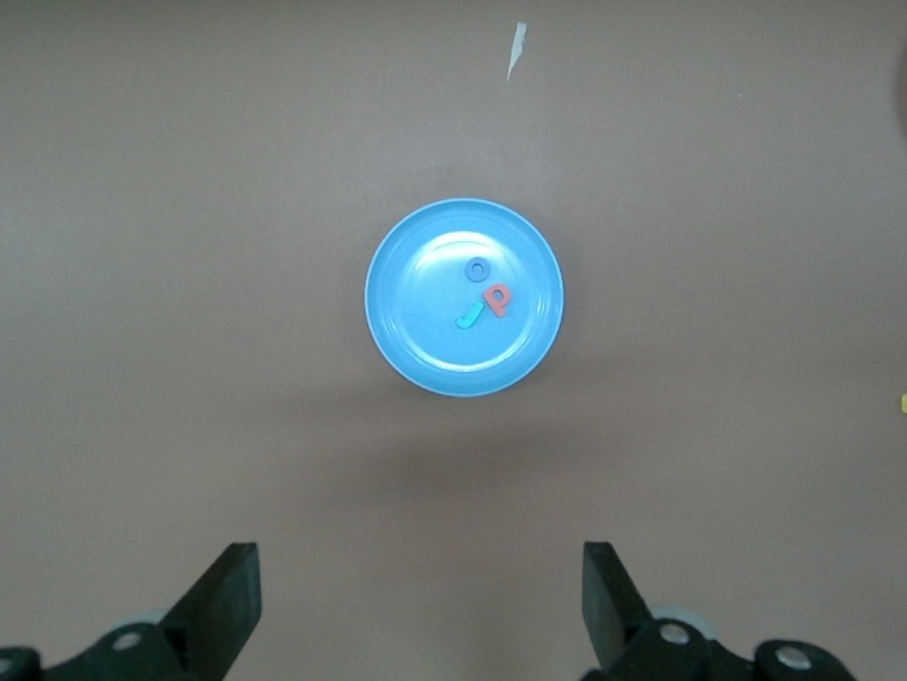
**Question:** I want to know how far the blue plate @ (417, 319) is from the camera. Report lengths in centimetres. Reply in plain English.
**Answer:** Looking through the camera, the blue plate @ (417, 319) is about 56.6 centimetres away.

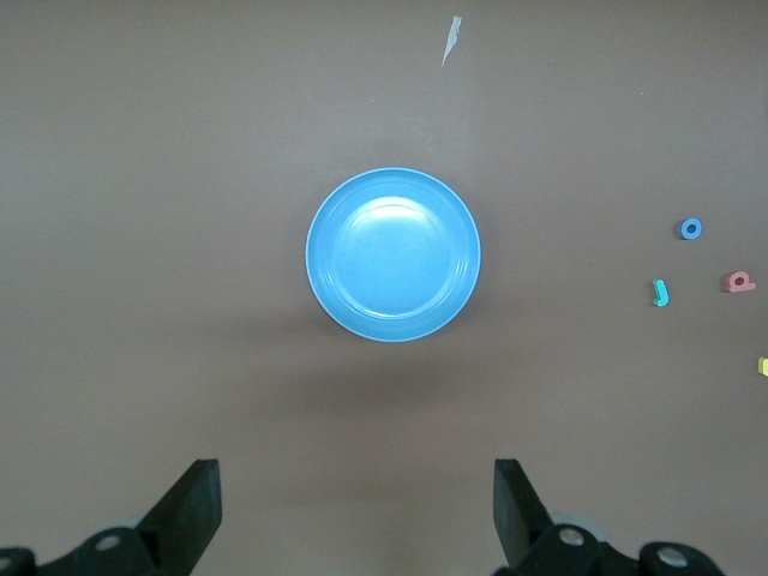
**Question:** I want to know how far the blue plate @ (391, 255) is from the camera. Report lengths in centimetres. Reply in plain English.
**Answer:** Looking through the camera, the blue plate @ (391, 255) is about 54.1 centimetres away.

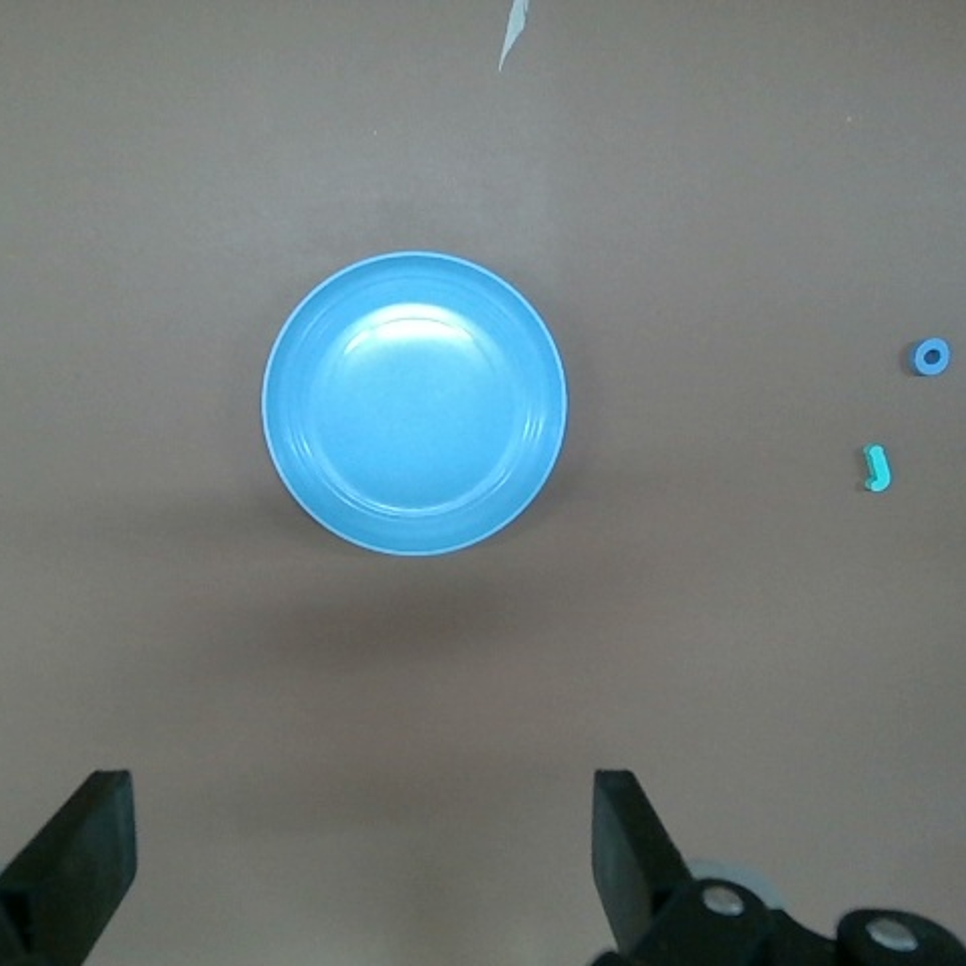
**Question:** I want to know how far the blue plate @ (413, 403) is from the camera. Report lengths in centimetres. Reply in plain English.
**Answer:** Looking through the camera, the blue plate @ (413, 403) is about 52.2 centimetres away.

